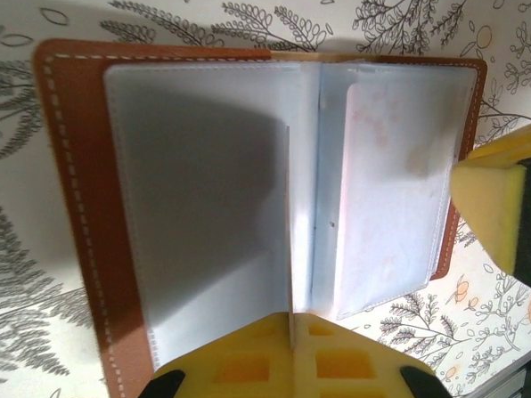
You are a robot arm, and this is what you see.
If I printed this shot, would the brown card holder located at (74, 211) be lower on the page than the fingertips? No
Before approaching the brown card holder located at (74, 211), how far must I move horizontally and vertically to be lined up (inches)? Left by 2.4 inches, up by 1.1 inches
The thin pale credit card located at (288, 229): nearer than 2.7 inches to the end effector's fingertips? Yes
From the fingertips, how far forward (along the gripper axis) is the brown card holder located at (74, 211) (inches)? 0.6 inches
